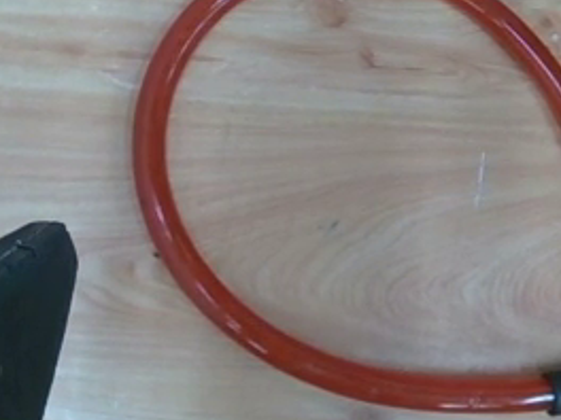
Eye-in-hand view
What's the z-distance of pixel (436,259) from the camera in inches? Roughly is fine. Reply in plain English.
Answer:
Approximately 14 inches.
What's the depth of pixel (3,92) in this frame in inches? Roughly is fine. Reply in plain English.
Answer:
I'd say 14 inches.
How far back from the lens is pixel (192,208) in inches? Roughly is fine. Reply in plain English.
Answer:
Looks like 14 inches.
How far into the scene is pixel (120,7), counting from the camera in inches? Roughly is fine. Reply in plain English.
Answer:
About 14 inches.
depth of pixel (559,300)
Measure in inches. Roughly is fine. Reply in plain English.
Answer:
It's 14 inches away.
